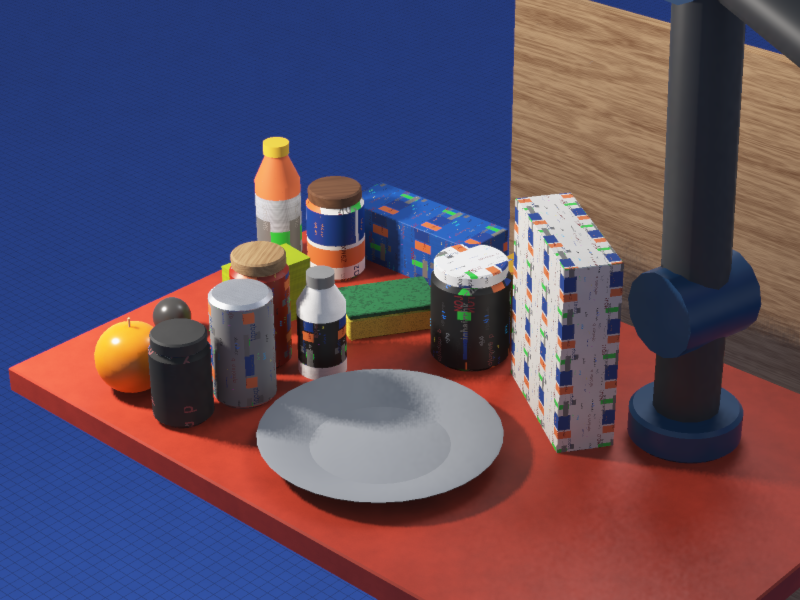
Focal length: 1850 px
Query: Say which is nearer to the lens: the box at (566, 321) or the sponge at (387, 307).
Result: The box
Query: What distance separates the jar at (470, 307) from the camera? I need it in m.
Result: Around 1.93 m
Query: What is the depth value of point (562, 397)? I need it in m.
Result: Around 1.81 m
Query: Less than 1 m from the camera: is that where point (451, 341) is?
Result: No
